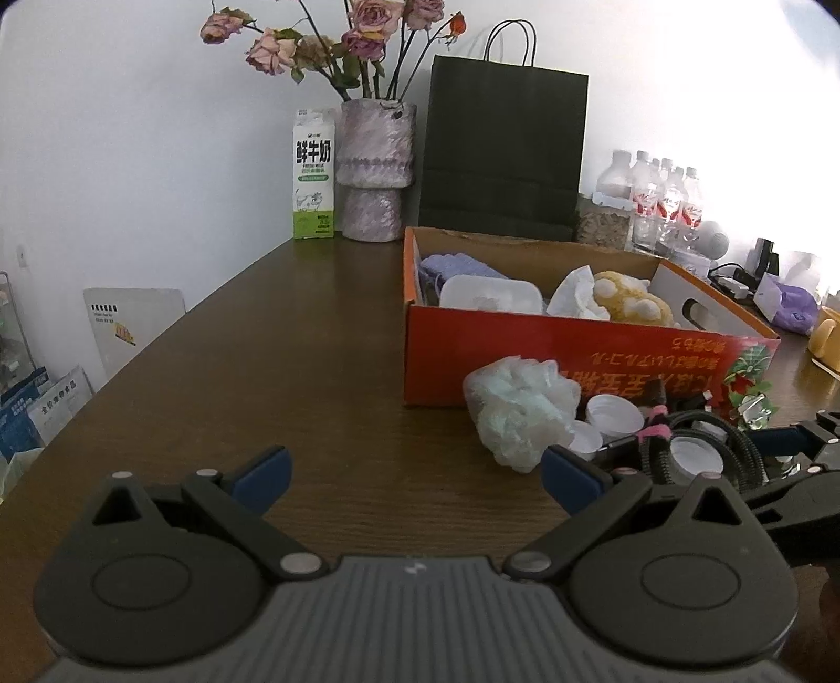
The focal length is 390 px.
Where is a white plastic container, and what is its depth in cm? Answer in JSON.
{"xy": [468, 292], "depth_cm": 23.7}
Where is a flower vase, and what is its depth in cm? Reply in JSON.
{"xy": [374, 159], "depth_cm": 56.0}
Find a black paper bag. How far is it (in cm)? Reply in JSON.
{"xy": [503, 155], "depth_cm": 55.0}
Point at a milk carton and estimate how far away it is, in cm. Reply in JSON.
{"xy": [313, 209], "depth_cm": 62.9}
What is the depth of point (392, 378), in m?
0.29
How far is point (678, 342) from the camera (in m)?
0.23
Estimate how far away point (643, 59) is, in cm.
50.5
